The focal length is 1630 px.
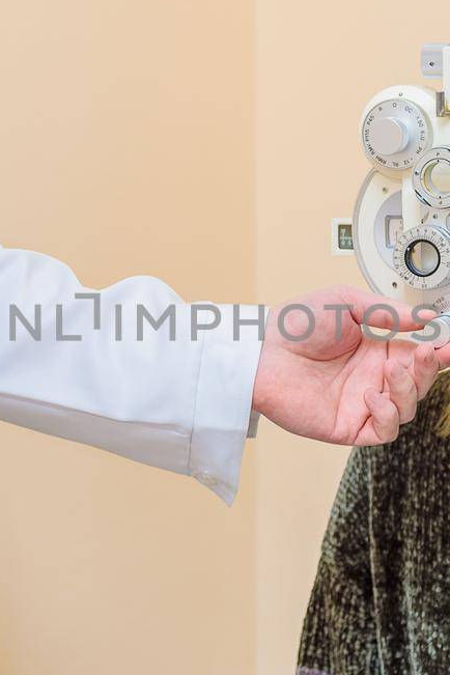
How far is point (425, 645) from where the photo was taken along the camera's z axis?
1455 millimetres

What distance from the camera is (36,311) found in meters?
1.36

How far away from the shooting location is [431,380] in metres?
1.28

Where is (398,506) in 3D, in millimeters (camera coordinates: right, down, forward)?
(157, 153, 1479)

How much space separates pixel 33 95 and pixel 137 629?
0.69 m

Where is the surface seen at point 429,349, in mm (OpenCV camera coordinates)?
(154, 9, 1234)

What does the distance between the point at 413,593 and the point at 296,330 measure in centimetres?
29

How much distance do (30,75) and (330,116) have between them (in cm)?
41

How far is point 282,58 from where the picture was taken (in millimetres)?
2103

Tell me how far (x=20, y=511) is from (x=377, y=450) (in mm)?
552

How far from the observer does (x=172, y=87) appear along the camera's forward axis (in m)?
2.03

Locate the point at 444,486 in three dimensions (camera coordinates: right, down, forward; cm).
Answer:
(20, 13, 146)

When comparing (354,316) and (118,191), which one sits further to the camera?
(118,191)

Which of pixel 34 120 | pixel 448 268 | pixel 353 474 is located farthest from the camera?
pixel 34 120

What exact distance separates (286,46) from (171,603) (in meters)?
0.73

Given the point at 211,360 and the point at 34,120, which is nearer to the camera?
the point at 211,360

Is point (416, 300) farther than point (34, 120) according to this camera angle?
No

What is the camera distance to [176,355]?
1.34 metres

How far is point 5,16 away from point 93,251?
304 mm

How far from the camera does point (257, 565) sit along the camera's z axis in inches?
87.6

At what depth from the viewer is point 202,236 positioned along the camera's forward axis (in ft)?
6.88

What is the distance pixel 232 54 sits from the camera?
211cm

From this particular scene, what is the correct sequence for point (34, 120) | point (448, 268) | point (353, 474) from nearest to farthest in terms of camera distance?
point (448, 268) < point (353, 474) < point (34, 120)
